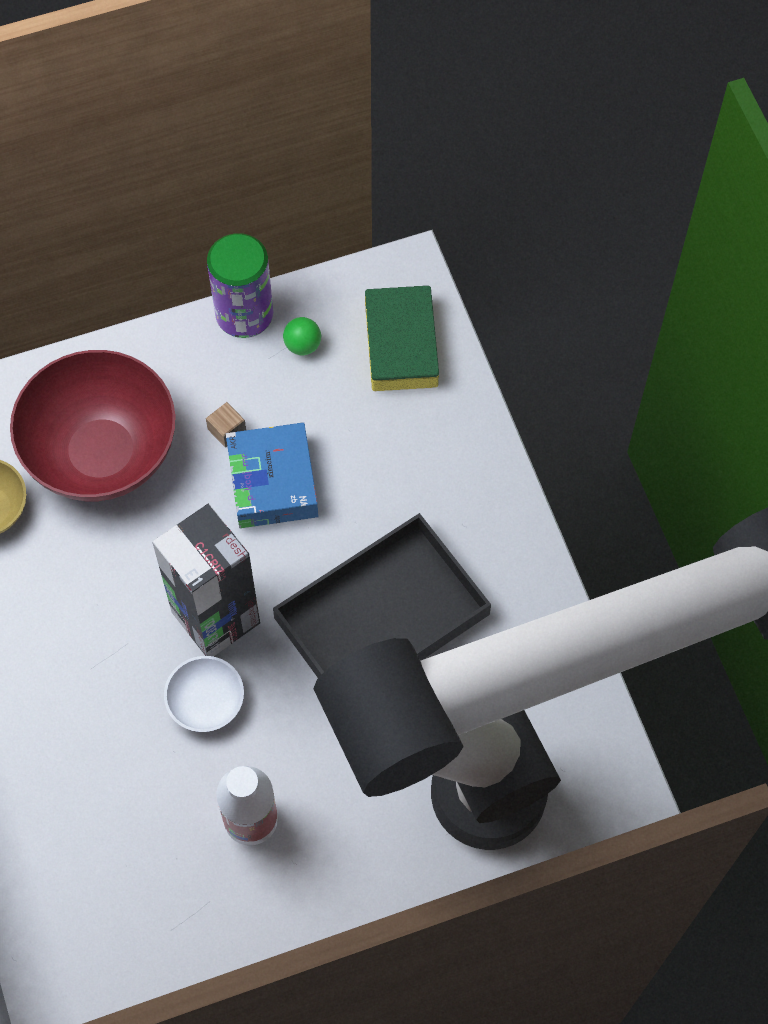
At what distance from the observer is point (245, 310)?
209.2 centimetres

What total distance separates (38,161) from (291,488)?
21.46 inches

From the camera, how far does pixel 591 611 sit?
164.6 centimetres

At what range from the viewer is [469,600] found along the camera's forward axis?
201.9 centimetres

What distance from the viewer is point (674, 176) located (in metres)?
3.264

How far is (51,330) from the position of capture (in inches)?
102.08

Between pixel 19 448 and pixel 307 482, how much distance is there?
310 millimetres

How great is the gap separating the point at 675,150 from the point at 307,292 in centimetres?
131.1

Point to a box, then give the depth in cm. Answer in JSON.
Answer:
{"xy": [272, 475], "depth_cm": 204.1}

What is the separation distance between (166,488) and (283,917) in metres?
0.488

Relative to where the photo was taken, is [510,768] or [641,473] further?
[641,473]

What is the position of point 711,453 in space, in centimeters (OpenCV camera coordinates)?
(45.4, -8.1, 263.9)

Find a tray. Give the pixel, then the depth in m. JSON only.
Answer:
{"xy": [384, 599], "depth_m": 2.019}

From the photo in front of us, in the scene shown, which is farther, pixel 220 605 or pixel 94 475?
pixel 94 475

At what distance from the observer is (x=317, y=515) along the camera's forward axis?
80.93 inches

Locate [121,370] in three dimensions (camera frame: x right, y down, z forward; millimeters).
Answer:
(-288, -155, 2084)

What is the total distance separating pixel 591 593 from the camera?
2949 millimetres

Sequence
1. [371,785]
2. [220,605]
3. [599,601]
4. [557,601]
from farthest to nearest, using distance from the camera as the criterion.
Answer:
1. [557,601]
2. [220,605]
3. [599,601]
4. [371,785]

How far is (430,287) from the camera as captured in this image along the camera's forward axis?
7.029ft
